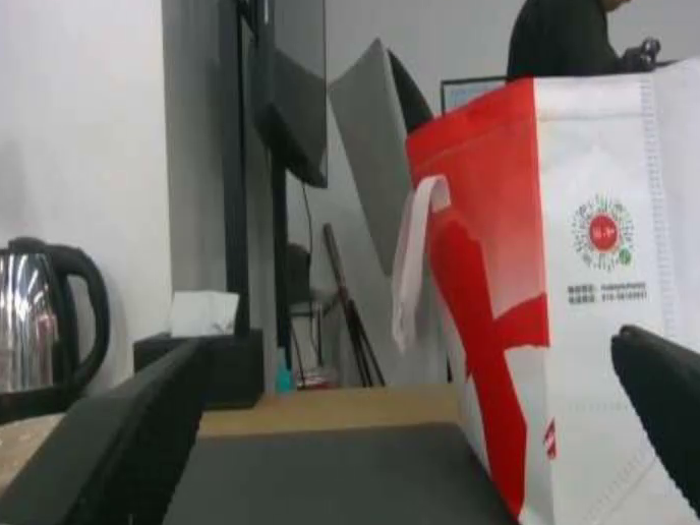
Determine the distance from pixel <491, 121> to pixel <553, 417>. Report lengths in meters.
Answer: 0.17 metres
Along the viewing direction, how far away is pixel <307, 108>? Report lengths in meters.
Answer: 1.26 metres
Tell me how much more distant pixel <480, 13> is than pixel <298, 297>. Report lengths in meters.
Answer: 0.68 metres
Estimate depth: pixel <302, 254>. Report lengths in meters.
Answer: 2.14 metres
